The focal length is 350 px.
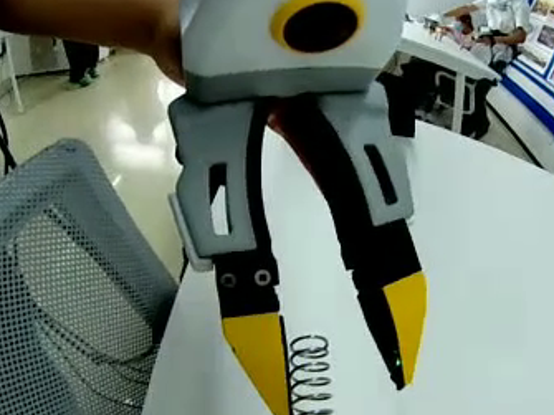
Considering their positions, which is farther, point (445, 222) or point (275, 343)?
point (445, 222)

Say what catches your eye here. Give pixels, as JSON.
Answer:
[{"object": "spring", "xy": [308, 394]}]

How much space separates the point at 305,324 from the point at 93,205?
199 millimetres

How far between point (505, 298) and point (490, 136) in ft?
11.33

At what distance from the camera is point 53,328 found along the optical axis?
20.0 cm

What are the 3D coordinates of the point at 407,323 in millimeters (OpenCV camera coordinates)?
(52, 45, 126)

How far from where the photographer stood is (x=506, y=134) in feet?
10.84

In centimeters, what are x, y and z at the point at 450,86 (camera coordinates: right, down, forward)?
(113.3, -87.8, 208.0)

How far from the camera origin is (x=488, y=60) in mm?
2060

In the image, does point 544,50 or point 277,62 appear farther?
point 544,50

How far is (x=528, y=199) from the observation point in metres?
0.55

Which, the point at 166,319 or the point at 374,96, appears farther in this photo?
the point at 166,319

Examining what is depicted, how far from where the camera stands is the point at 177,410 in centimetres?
21.6

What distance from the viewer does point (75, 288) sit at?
22.0 cm

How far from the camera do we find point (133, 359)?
0.26 metres

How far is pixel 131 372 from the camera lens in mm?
254

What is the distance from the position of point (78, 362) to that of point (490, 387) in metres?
0.36

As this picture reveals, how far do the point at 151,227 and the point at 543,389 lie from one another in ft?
4.88
